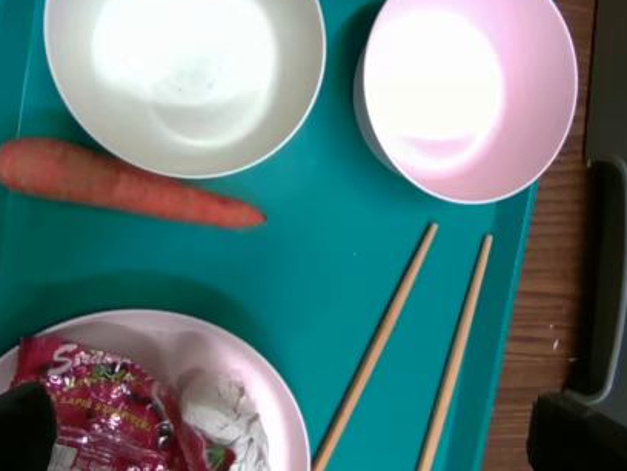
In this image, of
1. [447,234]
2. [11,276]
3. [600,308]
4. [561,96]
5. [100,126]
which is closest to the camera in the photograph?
[100,126]

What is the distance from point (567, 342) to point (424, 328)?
4.38 inches

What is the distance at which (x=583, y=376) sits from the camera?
348 millimetres

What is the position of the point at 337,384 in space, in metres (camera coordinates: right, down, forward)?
(0.014, 0.087, 0.296)

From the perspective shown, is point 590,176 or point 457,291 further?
point 590,176

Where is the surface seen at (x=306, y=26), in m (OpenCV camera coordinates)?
(-0.003, -0.095, 0.227)

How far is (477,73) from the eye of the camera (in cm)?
29.8

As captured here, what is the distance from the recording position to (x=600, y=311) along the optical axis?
0.33 metres

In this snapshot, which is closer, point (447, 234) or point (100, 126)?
point (100, 126)

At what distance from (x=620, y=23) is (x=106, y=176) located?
0.31 meters

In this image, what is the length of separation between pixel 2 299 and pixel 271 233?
14.1 cm

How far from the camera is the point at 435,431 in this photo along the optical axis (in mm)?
315

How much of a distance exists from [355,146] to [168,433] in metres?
0.18

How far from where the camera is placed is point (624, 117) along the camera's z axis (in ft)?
1.00

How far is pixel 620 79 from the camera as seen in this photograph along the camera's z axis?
1.008 ft

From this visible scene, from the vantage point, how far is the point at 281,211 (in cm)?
27.7

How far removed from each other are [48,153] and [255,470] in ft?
0.62

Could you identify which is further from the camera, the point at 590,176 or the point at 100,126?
the point at 590,176

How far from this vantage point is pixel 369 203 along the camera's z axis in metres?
0.29

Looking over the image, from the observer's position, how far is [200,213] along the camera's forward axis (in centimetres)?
24.8

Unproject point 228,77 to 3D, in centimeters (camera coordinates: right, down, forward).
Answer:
(-4.4, -8.0, 25.3)

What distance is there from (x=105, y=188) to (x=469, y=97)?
21.0cm

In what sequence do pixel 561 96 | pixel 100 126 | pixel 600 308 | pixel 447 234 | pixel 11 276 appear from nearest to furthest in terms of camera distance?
1. pixel 100 126
2. pixel 11 276
3. pixel 561 96
4. pixel 447 234
5. pixel 600 308
